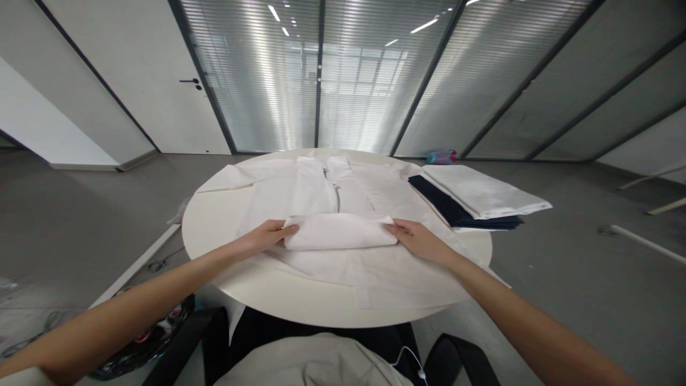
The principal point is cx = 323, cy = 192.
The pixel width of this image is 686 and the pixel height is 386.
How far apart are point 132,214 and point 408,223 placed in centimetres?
247.6

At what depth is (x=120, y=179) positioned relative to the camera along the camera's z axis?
6.478 ft

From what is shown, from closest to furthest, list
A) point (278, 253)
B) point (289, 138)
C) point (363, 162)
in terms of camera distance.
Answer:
1. point (278, 253)
2. point (363, 162)
3. point (289, 138)

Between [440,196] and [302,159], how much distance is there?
0.45 m

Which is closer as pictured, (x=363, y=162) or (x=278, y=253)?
(x=278, y=253)

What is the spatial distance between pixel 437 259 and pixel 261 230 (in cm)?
30.1

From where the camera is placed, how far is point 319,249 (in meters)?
0.32

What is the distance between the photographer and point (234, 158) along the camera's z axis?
92.26 inches

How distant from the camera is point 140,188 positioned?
1.88 m

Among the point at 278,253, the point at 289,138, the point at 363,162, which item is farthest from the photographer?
the point at 289,138

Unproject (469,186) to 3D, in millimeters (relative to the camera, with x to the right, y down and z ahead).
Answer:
(343, -20, 398)

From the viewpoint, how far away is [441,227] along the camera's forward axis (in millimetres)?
401

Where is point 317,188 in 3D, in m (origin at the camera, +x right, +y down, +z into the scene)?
(-0.015, -0.016, 0.484)

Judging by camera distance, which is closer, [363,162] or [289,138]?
[363,162]

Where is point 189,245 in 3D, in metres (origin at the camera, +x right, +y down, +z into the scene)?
(-0.276, 0.142, 0.351)

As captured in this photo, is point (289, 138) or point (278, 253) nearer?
point (278, 253)

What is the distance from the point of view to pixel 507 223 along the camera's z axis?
370 millimetres

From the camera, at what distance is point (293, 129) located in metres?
5.31

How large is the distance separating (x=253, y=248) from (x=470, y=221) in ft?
1.43

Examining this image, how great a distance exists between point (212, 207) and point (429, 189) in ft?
1.88

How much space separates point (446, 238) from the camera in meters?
0.37

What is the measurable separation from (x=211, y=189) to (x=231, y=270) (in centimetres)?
32.0

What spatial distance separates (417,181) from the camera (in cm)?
50.7
